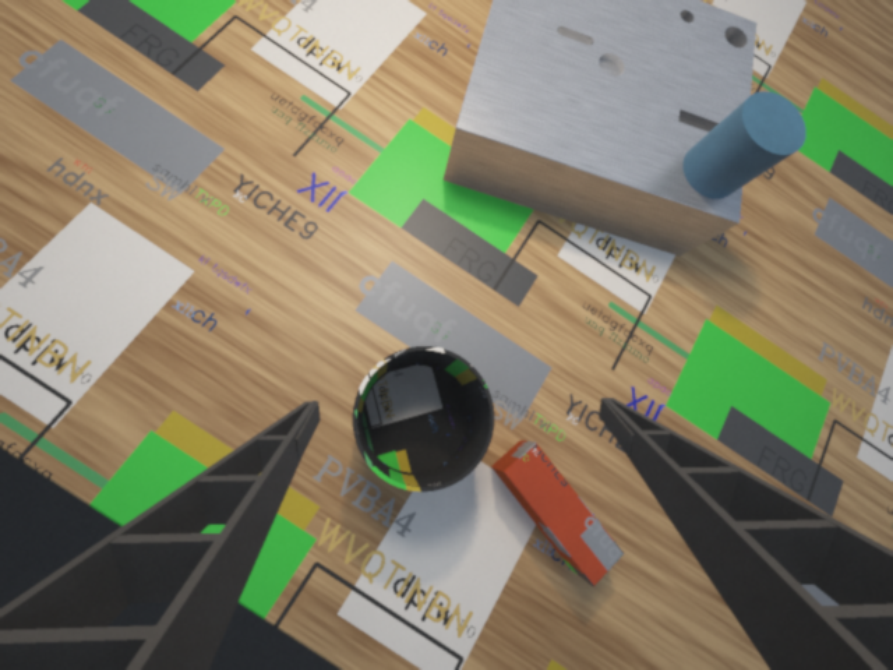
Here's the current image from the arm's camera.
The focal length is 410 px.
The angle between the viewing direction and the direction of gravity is 15 degrees.
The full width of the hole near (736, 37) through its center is 2 cm.
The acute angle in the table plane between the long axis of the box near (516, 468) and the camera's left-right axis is 51 degrees.
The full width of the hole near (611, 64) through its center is 2 cm.
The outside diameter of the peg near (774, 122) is 5 cm.
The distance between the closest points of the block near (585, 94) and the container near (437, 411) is 15 cm.
